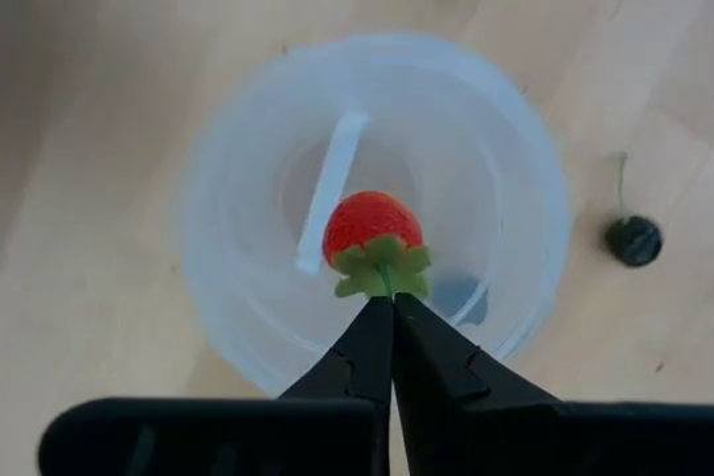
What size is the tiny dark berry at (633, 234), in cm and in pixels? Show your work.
Real size ≈ 2.5 cm
Edge pixels: (633, 216), (633, 266)
Size in pixels = 266 - 216 = 50 px
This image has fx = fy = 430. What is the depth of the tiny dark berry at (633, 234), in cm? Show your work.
Depth = focal length * real size / size in pixels = 430 * 2.5 / 50 = 21.5 cm
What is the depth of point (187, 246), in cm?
19.4
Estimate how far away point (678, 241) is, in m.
0.222
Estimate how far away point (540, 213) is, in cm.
20.7
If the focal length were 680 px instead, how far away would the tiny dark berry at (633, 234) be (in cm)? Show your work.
Depth = focal length * real size / size in pixels = 680 * 2.5 / 50 = 34.0 cm
